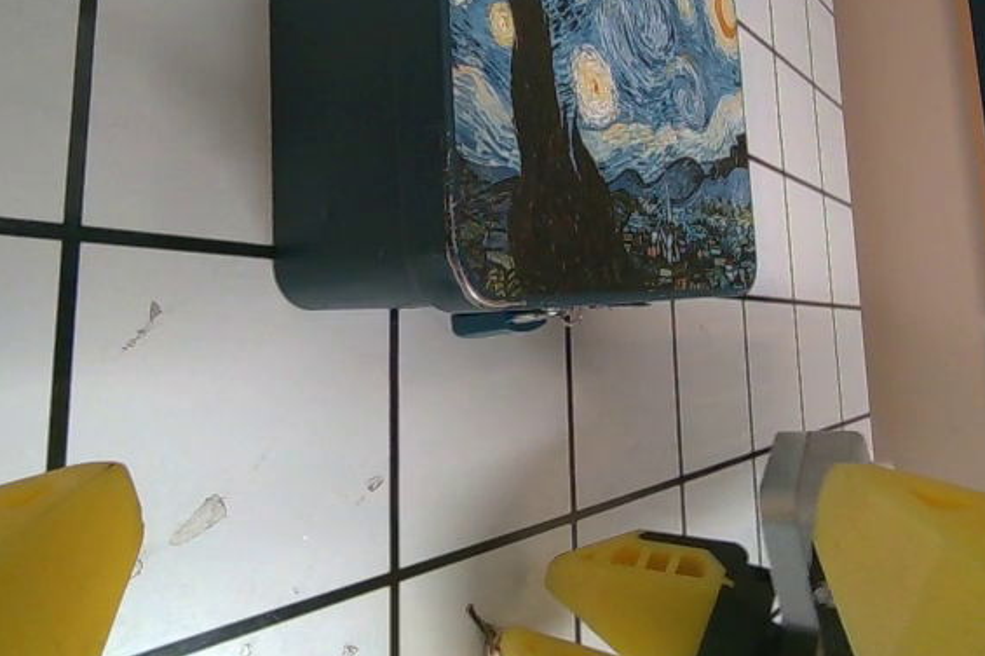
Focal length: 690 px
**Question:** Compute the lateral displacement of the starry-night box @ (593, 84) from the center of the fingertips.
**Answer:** 3.3 cm right

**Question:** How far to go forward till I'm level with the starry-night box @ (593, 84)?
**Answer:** around 12.6 cm

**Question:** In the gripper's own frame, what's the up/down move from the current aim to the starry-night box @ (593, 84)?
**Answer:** 2.6 cm up

